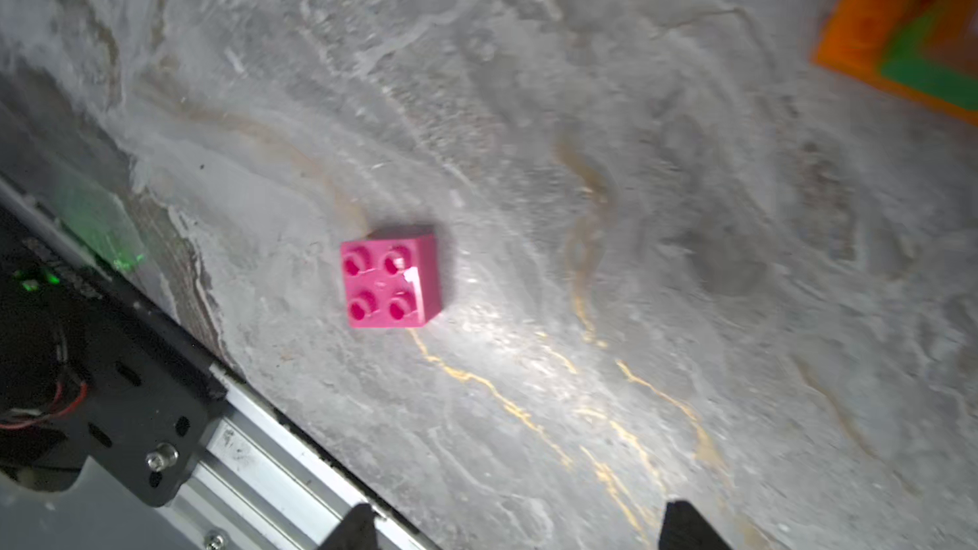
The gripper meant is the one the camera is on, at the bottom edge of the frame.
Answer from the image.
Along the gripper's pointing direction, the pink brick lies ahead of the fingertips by 8.6 centimeters.
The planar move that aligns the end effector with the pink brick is 5.2 centimeters to the left and 1.7 centimeters up.
